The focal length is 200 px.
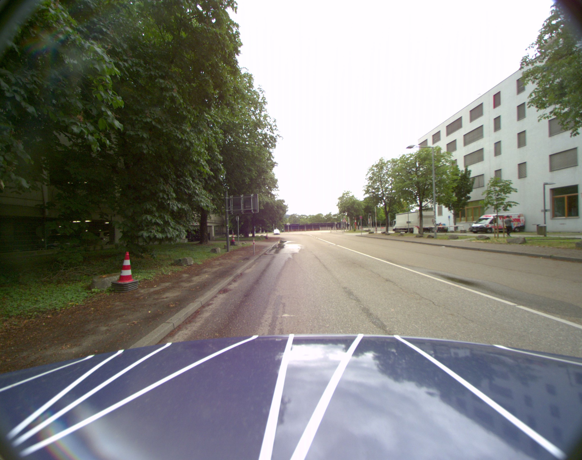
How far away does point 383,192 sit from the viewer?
91.9 ft

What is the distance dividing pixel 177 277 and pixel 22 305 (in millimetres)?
3375

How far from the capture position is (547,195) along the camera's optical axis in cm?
2351

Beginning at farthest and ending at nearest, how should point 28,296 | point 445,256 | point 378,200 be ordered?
point 378,200
point 445,256
point 28,296

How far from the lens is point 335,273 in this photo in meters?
7.77

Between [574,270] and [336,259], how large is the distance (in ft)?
26.4

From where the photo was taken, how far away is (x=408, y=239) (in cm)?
1989

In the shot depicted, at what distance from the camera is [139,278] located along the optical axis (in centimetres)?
676

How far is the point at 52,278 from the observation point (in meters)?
6.09

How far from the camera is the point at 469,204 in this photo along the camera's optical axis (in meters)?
30.1

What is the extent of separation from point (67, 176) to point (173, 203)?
281 centimetres

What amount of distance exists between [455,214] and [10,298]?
4254cm

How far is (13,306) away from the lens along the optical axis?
4.08 m

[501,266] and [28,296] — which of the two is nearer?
[28,296]

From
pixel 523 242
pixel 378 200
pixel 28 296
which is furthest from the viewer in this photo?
pixel 378 200

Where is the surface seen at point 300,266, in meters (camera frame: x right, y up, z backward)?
(0.40, -1.57, -9.30)

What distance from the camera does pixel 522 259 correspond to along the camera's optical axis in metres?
8.80

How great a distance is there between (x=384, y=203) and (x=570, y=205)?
64.8ft

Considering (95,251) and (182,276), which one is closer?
(182,276)

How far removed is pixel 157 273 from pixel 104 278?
1.56 m

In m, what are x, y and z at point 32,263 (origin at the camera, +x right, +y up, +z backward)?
(-10.72, -1.27, -8.45)

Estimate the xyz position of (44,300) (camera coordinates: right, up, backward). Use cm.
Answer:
(-553, -152, -456)

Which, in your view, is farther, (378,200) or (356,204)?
(356,204)
